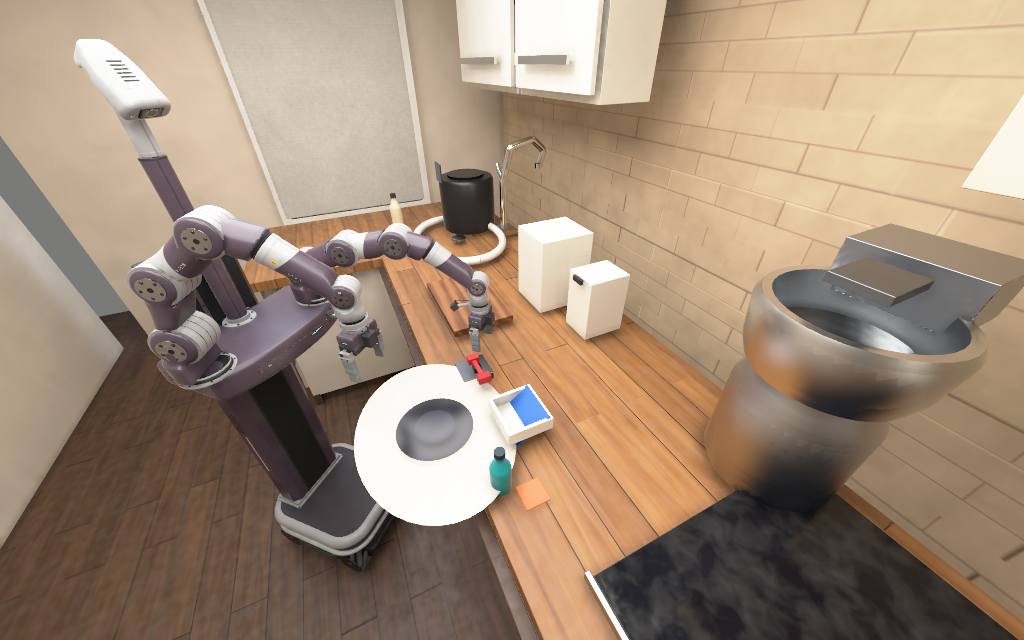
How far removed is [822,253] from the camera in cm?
119.5

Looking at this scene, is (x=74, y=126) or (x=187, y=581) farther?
(x=74, y=126)

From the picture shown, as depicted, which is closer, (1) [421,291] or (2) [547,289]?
(2) [547,289]

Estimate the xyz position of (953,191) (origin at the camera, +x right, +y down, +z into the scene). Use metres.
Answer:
(1.091, -0.317, 0.907)

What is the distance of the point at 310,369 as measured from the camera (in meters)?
2.156

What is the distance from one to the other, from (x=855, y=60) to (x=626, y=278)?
2.722 feet

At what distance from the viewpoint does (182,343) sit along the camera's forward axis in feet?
2.698

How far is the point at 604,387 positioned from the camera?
3.798 feet

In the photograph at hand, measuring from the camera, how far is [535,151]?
265.8 centimetres

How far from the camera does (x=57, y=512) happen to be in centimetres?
177.7

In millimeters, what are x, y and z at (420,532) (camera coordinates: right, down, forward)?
(-418, 971, 1678)

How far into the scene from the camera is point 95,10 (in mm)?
1854

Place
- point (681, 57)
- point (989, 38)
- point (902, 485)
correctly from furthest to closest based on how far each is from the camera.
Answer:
1. point (681, 57)
2. point (902, 485)
3. point (989, 38)

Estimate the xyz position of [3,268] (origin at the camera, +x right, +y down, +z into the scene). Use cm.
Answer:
(-281.1, -28.5, 203.0)

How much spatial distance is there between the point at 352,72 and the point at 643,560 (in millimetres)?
2925

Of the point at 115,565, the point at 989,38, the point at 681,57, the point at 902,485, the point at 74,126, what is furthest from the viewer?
the point at 74,126

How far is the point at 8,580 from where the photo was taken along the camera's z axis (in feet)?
5.066

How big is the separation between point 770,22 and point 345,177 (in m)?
2.505

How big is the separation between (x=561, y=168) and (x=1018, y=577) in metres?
2.439

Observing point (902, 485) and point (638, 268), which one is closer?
point (902, 485)

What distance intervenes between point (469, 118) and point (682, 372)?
2572 mm

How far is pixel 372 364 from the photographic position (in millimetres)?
2324

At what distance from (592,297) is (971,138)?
956mm
